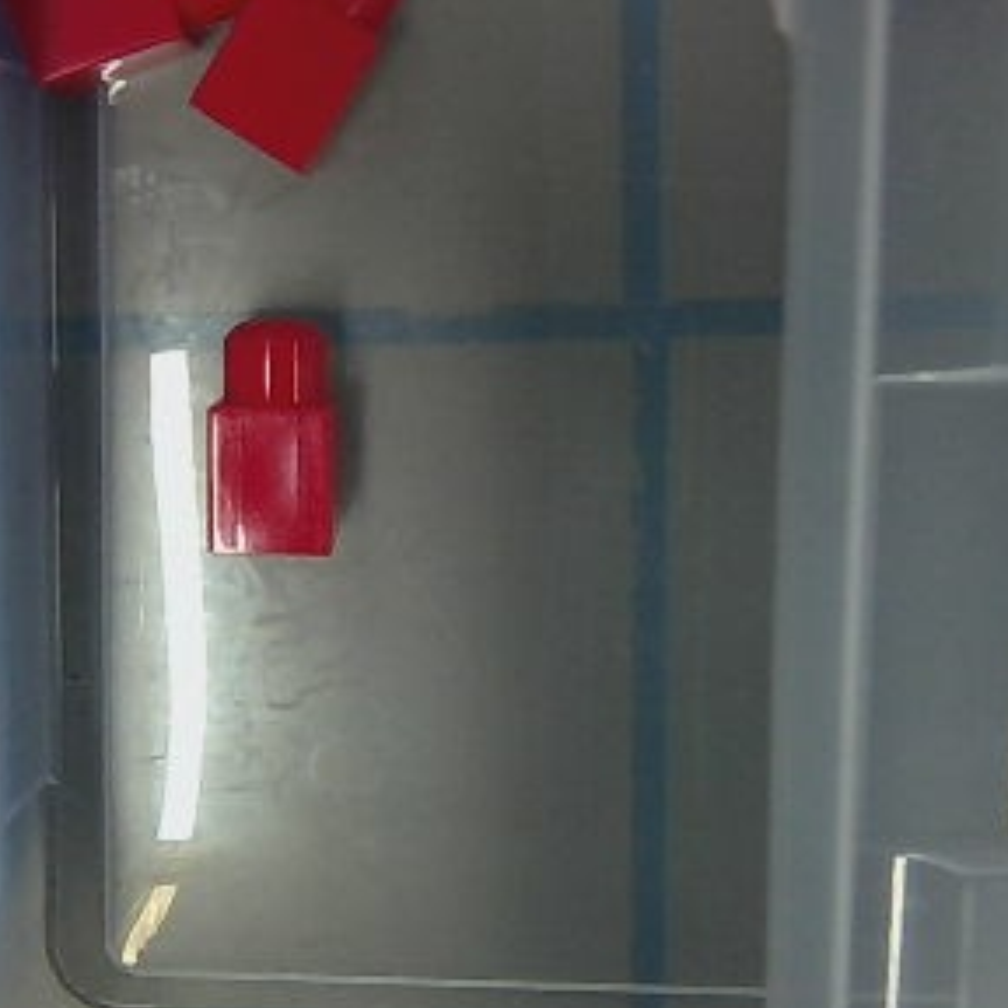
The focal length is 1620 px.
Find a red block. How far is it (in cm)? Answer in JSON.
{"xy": [271, 418], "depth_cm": 39.5}
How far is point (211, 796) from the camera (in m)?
0.453
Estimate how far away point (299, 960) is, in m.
0.462
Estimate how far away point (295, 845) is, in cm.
45.5
